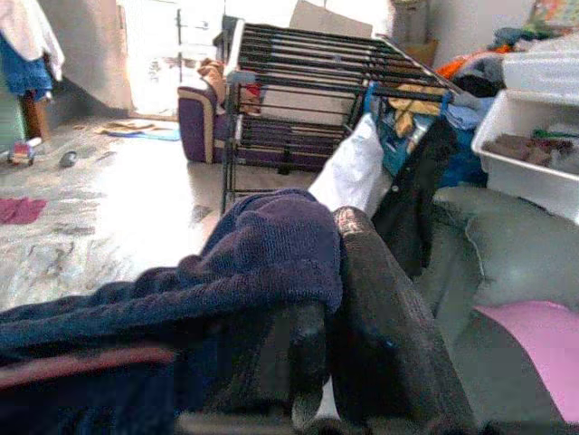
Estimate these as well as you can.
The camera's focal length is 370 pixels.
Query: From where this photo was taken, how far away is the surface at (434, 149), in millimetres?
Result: Approximately 814mm.
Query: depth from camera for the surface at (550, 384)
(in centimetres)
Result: Approximately 61.4cm.
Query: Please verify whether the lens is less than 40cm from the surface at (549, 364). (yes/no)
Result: No.
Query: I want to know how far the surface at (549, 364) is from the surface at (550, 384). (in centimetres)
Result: Approximately 4.4cm.
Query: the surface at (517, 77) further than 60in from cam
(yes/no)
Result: No.
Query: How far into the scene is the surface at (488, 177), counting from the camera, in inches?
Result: Approximately 44.2in.
